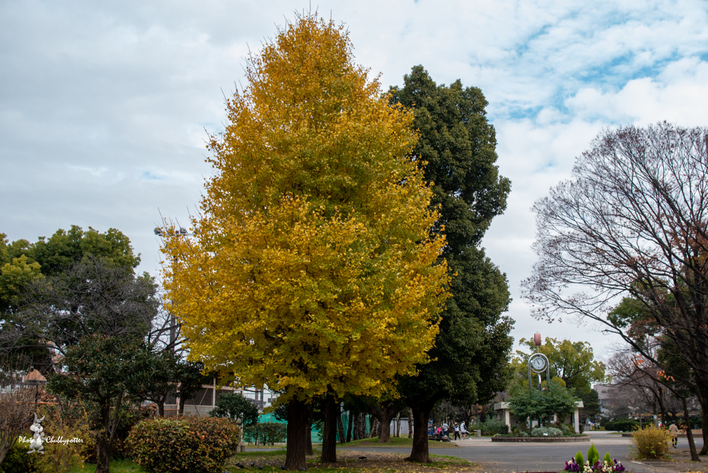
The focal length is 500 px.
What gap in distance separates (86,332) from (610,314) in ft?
93.2

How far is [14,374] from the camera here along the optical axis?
10359 millimetres

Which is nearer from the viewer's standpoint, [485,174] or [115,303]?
[485,174]

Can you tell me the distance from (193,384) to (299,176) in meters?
7.60

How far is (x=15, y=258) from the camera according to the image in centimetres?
2620

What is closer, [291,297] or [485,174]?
[291,297]

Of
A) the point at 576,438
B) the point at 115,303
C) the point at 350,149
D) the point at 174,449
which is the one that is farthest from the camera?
the point at 576,438

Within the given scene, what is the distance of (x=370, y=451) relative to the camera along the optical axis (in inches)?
846

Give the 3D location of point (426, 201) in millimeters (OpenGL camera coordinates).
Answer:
(1868, 885, -12859)

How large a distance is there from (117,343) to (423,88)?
13.7 meters

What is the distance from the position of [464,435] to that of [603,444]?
18112 millimetres

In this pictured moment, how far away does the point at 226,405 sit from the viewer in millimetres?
22703

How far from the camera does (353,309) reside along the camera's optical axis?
34.0 feet

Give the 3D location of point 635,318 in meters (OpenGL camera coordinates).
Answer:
(16.00, -4.64, -28.58)

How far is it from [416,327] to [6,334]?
1839cm

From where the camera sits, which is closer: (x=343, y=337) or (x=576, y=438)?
(x=343, y=337)

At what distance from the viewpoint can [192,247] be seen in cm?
1128

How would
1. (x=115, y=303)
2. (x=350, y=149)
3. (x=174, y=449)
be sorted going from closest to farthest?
(x=174, y=449), (x=350, y=149), (x=115, y=303)

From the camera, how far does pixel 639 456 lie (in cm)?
1806

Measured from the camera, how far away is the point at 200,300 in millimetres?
10297

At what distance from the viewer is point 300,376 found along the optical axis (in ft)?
35.2

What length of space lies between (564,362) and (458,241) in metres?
56.3

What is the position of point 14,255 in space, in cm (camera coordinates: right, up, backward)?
(-1919, -106, -2841)
